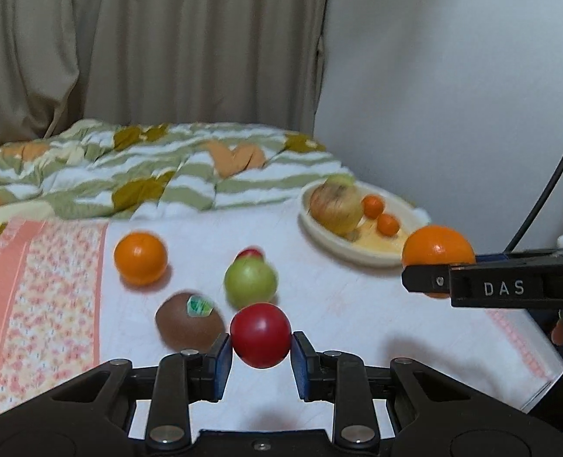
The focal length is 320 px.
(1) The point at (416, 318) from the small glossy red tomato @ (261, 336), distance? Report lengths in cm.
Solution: 27 cm.
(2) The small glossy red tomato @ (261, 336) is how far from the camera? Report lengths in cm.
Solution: 14 cm.
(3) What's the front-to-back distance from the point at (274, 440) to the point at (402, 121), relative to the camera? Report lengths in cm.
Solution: 100 cm.
